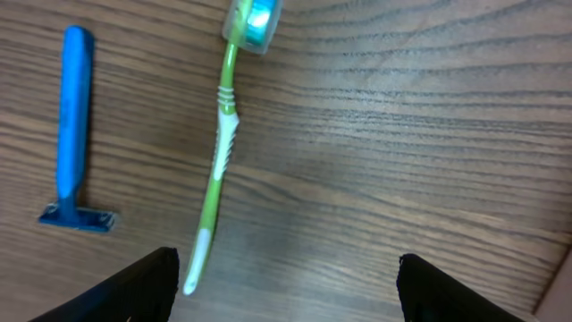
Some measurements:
If you cut the photo vertically between the blue razor at [63, 215] and the green toothbrush at [248, 28], would the green toothbrush at [248, 28] be on the right-hand piece?
Yes.
Would panning the wrist camera slightly right bring the blue razor at [63, 215] nearer the image centre?
No.
